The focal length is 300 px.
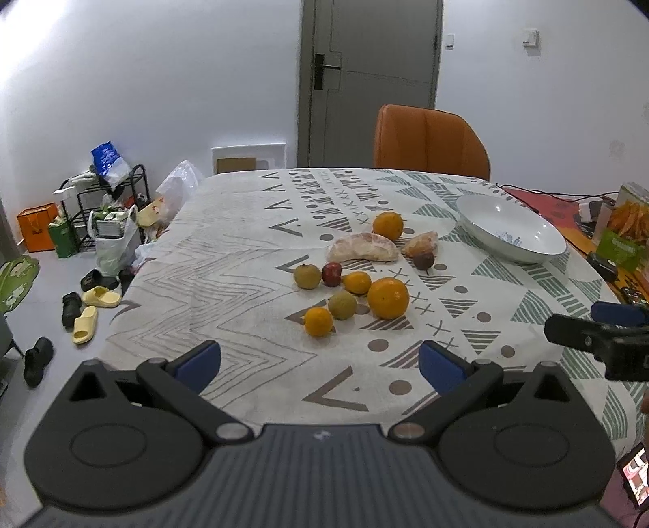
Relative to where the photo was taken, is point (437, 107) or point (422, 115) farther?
point (437, 107)

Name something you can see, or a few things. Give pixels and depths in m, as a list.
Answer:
- small greenish-brown round fruit [307,276]: 0.310 m
- small orange mandarin [318,321]: 0.258 m
- large orange [388,298]: 0.274 m
- small red apple-like fruit [332,274]: 0.316 m
- patterned white tablecloth [243,264]: 0.346 m
- peeled pale-pink pomelo segment [362,247]: 0.371 m

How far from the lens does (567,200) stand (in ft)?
2.49

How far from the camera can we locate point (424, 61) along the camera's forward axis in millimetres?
1540

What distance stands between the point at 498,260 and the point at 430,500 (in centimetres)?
43.0

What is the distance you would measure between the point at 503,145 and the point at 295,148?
4.008ft

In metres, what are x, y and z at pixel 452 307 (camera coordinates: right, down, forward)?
(0.139, 0.039, 0.300)

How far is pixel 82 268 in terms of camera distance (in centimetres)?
151.1

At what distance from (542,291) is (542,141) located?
1.05 meters

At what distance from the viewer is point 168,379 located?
3.08 inches

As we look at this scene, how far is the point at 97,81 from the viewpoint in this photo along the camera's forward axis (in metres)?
1.23

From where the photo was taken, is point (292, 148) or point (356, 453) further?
point (292, 148)

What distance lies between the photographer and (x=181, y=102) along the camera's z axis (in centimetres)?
148.8

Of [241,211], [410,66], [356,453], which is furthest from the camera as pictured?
[410,66]

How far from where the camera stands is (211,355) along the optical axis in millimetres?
122

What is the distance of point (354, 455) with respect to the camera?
0.05 meters

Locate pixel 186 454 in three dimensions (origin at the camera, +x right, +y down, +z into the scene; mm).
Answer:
(-27, 37, 48)

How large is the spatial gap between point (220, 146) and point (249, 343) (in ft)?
5.83
